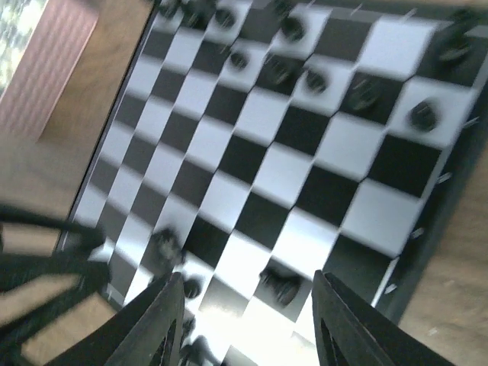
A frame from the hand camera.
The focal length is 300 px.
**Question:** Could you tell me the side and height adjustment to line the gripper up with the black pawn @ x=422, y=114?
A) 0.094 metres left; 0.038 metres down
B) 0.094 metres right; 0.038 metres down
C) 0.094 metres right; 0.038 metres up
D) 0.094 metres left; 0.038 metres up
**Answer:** C

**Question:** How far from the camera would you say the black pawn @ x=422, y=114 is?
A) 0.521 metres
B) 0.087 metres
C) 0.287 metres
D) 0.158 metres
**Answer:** D

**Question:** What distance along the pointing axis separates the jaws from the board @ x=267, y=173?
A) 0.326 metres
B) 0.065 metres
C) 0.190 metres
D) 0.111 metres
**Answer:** D

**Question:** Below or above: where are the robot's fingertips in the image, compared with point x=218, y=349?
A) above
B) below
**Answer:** A

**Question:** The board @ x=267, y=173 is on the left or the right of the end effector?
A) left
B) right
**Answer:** B

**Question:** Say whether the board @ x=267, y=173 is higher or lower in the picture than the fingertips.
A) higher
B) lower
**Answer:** A

